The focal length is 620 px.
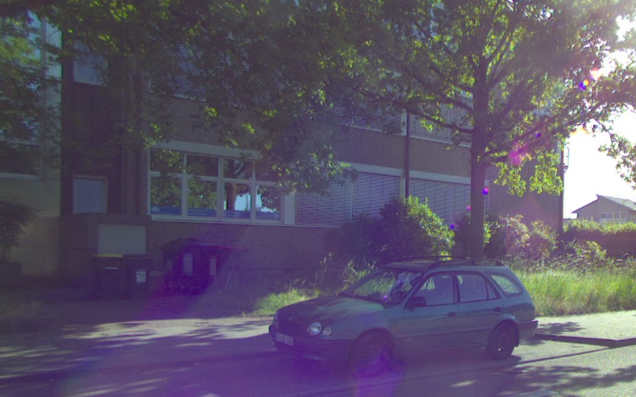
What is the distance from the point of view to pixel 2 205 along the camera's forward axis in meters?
15.6

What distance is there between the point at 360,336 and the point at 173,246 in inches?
444

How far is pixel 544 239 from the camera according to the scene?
84.5 feet

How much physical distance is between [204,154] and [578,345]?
1421 centimetres

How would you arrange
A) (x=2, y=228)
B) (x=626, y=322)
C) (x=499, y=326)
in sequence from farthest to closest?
(x=2, y=228), (x=626, y=322), (x=499, y=326)

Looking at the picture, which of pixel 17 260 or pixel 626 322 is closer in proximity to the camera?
pixel 626 322

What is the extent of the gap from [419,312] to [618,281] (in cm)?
1096

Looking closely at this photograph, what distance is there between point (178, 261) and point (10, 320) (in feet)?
27.3

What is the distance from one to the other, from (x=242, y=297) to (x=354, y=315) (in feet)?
21.8

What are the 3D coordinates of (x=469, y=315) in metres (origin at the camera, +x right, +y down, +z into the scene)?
(2.14, 1.58, 8.43)

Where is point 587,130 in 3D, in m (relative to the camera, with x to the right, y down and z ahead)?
(8.03, -1.98, 17.66)

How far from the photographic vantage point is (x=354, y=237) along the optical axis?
2022cm

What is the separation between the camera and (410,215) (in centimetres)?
1789

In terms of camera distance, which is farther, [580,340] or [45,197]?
[45,197]

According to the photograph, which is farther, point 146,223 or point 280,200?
point 280,200

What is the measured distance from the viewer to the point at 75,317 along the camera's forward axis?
11.5 meters

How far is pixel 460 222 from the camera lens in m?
22.2

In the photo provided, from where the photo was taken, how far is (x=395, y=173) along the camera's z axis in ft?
82.3

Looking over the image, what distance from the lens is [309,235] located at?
2279 cm

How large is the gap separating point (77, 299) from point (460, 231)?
13053 mm

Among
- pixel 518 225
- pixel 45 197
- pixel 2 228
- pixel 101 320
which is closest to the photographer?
pixel 101 320

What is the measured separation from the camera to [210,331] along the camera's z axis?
10217 millimetres

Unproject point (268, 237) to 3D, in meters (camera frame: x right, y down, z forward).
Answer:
(-1.66, 1.33, 21.87)
